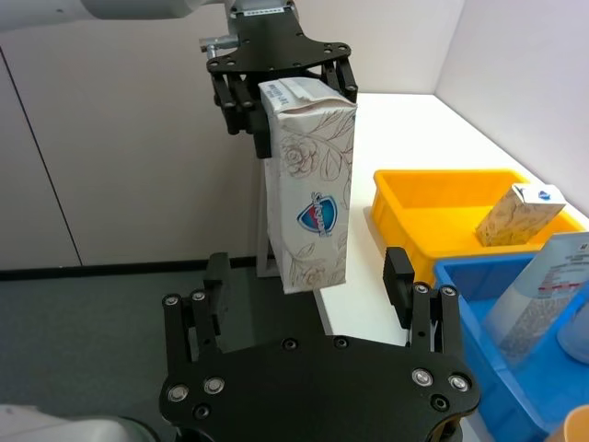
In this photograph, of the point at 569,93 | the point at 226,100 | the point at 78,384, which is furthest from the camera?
the point at 78,384

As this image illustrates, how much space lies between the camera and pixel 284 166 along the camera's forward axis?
6.24 inches

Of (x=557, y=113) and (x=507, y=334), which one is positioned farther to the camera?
(x=557, y=113)

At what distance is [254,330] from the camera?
1176 millimetres

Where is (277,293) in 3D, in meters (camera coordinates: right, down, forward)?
(-0.067, 0.264, 1.295)

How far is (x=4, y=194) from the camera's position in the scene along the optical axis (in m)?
1.007

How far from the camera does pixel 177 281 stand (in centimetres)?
127.2

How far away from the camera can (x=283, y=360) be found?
0.116 metres

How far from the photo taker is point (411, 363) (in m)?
0.113

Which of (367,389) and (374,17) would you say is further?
(374,17)

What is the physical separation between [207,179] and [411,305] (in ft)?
3.257

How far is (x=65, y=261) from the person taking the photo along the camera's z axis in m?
1.205

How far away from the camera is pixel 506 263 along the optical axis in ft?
1.316

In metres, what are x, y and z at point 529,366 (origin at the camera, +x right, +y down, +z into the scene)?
(0.248, 0.157, 0.380)

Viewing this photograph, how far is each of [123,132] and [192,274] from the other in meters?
0.566

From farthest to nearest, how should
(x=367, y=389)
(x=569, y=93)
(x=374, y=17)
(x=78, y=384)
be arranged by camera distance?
(x=78, y=384) → (x=374, y=17) → (x=569, y=93) → (x=367, y=389)

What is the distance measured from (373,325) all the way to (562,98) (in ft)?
1.849

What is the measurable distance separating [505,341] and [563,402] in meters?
0.091

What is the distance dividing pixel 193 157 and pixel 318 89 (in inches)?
35.97

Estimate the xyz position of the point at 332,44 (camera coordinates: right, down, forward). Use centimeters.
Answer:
(2.4, -11.4, 23.5)

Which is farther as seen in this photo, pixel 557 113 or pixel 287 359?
pixel 557 113

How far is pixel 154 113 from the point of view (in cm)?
92.2

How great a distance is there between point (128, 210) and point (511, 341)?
1.065 meters
